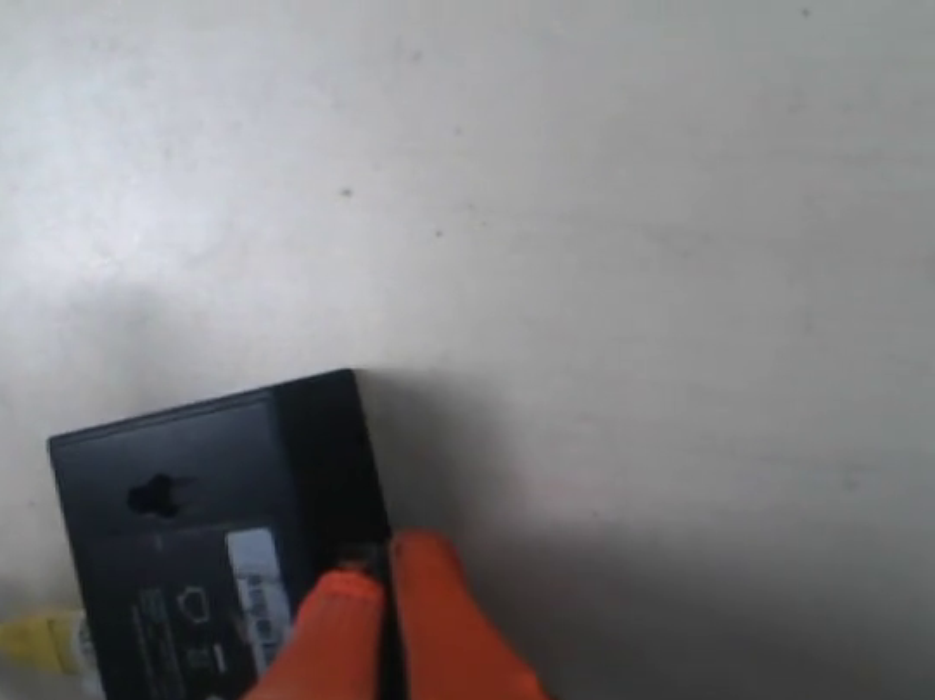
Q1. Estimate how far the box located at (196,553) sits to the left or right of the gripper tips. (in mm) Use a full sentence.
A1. The lateral offset of the box located at (196,553) from the gripper fingertips is 29 mm left.

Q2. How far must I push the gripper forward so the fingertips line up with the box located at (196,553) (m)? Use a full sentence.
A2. To be level with the box located at (196,553), the gripper must still advance 0.010 m.

